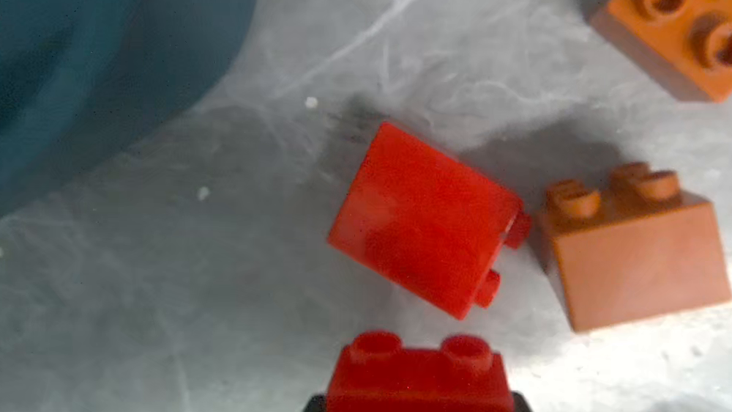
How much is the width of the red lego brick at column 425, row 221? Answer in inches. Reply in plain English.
The estimated width of the red lego brick at column 425, row 221 is 1.5 in.
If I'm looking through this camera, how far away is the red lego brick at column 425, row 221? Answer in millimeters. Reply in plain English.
In camera coordinates, the red lego brick at column 425, row 221 has a depth of 116 mm.
